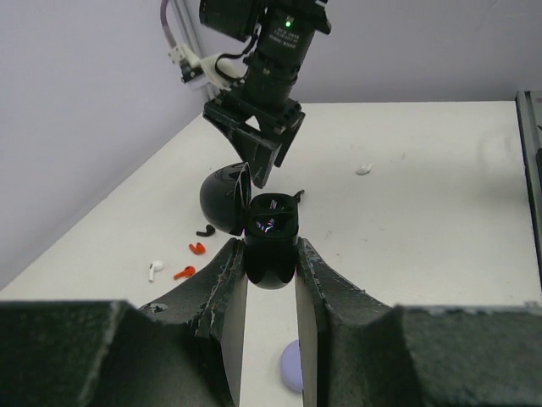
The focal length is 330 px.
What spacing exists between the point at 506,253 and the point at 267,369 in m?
0.300

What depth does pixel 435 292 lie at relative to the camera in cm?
36.1

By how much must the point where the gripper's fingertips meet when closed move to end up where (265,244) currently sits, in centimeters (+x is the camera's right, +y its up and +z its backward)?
(-0.2, 0.5, 3.1)

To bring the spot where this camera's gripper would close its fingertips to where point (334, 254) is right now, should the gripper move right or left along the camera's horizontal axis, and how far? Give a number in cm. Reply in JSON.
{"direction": "right", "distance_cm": 8.2}

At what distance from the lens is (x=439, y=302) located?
352mm

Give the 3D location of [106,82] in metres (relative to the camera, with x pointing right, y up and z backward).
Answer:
(-0.332, 0.249, -0.661)

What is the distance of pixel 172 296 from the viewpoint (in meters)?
0.084

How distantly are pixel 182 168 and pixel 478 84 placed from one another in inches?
24.47

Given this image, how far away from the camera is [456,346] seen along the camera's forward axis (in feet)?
0.103

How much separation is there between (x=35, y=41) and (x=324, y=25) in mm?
497

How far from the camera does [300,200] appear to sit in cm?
52.4

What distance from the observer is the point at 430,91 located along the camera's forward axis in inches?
27.67

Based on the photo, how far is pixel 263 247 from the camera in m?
0.119

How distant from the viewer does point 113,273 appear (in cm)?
49.2

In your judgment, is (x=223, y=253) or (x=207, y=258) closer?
(x=223, y=253)

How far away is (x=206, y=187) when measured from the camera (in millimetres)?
129

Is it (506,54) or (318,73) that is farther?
(318,73)

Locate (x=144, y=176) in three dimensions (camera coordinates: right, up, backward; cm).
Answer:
(-26.6, 6.3, -69.4)

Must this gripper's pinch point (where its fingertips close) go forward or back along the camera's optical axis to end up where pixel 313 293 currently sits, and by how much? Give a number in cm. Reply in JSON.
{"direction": "back", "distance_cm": 6.3}

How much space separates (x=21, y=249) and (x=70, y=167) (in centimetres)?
16.6

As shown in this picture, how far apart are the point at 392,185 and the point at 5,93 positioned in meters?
0.619

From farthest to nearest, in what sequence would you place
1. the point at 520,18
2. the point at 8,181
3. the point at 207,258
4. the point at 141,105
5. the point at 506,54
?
the point at 141,105, the point at 506,54, the point at 520,18, the point at 8,181, the point at 207,258

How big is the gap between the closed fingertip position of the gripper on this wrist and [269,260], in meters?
0.028

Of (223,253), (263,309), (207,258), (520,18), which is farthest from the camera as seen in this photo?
(520,18)

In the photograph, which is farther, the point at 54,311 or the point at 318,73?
the point at 318,73

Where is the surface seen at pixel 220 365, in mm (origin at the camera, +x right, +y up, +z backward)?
(-12, -37, -77)

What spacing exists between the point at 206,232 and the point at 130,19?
20.04 inches
